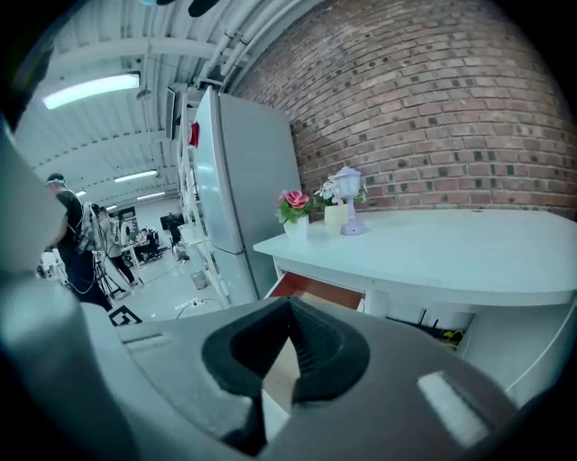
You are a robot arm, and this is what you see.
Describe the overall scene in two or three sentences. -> A gripper is in the foreground, facing a white table with flowers in pots and a small lantern-shaped ornament, set against a brick wall. A tall pale refrigerator-like cabinet stands beside the table. To the left, a bright room with ceiling lights stretches back, with people and equipment in it.
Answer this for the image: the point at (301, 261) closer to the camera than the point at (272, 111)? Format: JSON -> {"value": true}
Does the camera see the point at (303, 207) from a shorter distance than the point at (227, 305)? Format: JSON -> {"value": true}
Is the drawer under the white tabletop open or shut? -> Open
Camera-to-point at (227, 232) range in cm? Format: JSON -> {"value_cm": 59.1}
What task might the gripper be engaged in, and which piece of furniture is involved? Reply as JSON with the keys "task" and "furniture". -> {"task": "possibly opening or closing a drawer, or moving an item into or out of it", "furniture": "white table with a drawer"}
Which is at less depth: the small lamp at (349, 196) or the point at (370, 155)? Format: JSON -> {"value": "small lamp at (349, 196)"}
